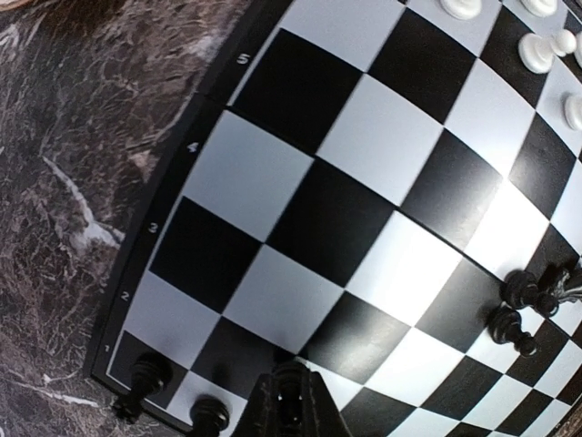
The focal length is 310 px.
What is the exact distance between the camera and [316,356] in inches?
4.27

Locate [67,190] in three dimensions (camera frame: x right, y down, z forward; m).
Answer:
(-0.099, -0.013, 0.119)

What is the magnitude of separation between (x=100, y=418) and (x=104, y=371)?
69mm

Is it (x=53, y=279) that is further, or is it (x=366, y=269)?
(x=53, y=279)

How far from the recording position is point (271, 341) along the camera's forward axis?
0.356 feet

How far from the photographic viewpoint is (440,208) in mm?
96

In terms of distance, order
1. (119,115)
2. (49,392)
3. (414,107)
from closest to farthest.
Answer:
(414,107)
(119,115)
(49,392)

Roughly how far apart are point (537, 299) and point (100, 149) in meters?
0.18

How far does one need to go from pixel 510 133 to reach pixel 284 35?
0.286 ft

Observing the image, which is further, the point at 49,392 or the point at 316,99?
the point at 49,392

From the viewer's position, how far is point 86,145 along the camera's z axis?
0.378 feet

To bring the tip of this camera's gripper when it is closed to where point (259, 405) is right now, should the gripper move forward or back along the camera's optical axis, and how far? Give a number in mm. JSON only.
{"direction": "back", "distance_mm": 20}

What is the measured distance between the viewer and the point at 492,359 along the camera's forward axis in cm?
10.6

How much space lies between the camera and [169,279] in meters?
0.11

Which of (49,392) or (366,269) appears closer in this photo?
(366,269)

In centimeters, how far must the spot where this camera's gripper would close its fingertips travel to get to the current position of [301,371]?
0.6

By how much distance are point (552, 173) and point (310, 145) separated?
99 mm

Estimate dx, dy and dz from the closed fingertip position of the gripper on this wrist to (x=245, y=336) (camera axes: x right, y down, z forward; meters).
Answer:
(-0.016, -0.011, 0.016)

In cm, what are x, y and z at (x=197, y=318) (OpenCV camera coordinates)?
(-3.2, 3.6, 10.8)

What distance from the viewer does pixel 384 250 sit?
100mm

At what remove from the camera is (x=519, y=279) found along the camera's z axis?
3.75 inches

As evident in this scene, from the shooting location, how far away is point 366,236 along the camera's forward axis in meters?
0.10

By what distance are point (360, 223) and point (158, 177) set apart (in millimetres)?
69

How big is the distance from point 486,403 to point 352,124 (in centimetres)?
14.3

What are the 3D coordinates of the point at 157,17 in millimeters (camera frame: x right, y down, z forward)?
(-52, -84, 104)

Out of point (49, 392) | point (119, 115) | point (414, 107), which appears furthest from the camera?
point (49, 392)

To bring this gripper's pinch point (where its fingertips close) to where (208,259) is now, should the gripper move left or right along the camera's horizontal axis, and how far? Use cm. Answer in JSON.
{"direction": "left", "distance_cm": 2.8}
